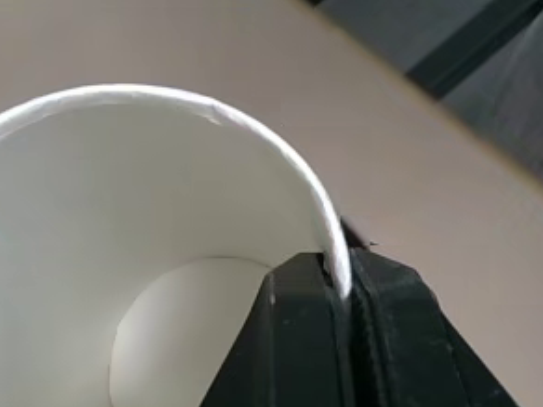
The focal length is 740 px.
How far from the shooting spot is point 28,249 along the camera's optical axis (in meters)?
0.116

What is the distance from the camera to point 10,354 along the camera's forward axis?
12.0 cm

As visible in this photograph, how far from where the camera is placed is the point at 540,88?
0.435 metres

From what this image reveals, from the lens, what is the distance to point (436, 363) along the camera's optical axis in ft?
0.225

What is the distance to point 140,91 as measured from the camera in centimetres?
9.2

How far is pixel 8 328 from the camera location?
0.389ft

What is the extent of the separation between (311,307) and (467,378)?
0.017 meters

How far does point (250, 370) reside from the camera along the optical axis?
0.068 m

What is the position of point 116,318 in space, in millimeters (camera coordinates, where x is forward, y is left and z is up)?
(150, 32, -24)

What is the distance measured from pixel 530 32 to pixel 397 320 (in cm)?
40.0

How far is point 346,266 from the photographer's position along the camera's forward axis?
8.3 cm

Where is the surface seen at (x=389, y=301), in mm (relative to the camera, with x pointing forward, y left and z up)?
(76, -12, -10)

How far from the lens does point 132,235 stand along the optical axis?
134mm

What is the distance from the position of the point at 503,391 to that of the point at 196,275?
9.2 cm

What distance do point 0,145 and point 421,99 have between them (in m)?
0.241

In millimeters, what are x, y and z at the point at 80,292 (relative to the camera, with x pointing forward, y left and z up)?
(137, 36, -17)
